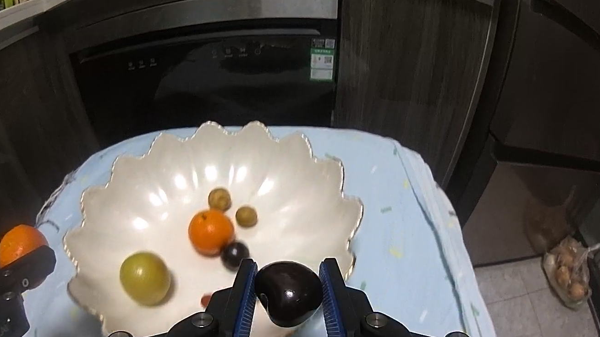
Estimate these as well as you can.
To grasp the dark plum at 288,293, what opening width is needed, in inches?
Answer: About 1.0 in.
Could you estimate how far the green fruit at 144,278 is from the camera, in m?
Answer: About 0.207 m.
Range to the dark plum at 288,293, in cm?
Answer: About 10.1 cm.
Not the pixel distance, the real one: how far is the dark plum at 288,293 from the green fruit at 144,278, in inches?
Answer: About 6.5 in.
